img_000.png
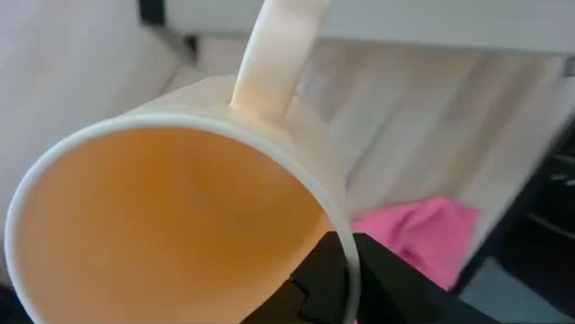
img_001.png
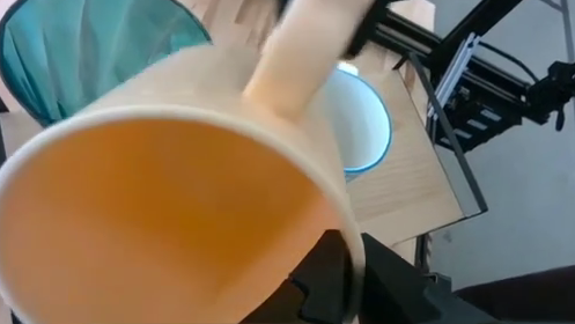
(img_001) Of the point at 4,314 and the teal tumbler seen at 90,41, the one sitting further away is the point at 4,314.
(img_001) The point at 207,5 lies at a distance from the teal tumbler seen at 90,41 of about 17 inches.
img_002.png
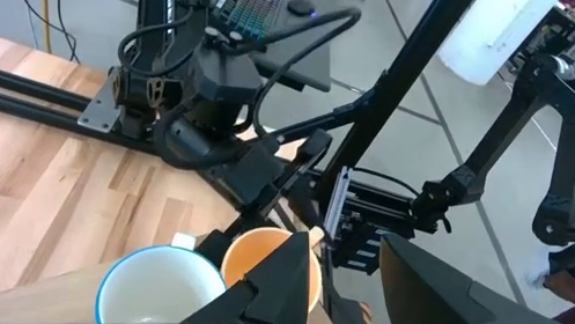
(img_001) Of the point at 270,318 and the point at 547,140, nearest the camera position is the point at 270,318.
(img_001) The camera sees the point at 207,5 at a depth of 24 inches.
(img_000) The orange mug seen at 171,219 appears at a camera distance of 6 inches.
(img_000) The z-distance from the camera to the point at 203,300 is 5 inches.
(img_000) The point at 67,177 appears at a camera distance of 4 inches.
